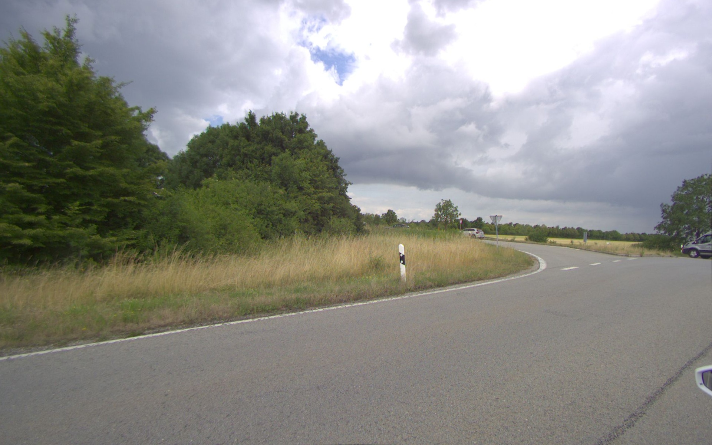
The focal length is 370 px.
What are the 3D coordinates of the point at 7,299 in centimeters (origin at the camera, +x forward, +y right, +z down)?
(615, -591, 121)

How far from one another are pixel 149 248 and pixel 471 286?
1030 centimetres

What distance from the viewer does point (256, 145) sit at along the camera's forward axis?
91.2 feet

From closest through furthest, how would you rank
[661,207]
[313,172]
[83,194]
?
[83,194], [313,172], [661,207]

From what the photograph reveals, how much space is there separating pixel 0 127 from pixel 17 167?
4.67ft

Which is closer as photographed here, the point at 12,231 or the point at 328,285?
the point at 328,285

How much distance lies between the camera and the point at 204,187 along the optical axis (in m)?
19.1

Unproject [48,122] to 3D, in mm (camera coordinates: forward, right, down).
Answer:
(9517, -8089, -2568)

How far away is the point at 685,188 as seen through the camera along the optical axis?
40308 millimetres

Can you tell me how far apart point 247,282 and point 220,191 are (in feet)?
40.7

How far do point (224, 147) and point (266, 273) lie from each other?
66.8ft

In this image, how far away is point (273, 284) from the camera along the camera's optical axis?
844cm

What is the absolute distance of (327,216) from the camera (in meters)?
26.5

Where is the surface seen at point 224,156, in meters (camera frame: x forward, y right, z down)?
(28.14, -10.35, -5.08)

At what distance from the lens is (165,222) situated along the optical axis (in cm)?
1187

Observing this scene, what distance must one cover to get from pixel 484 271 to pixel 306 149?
61.6 ft

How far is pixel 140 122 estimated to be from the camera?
11834 millimetres

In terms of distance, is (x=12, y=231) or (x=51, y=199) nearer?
(x=12, y=231)

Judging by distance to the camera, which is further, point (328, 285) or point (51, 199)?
point (51, 199)

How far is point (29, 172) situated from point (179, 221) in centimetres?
382

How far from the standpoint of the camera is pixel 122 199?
464 inches

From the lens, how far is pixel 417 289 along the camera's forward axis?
855 cm

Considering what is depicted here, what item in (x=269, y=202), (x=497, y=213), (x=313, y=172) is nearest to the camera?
(x=269, y=202)
